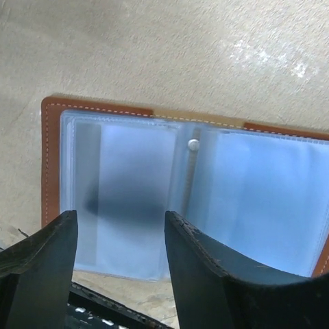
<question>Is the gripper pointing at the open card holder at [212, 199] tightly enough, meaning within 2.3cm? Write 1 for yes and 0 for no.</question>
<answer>0</answer>
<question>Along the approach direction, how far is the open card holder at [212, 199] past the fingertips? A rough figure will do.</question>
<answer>1cm.</answer>
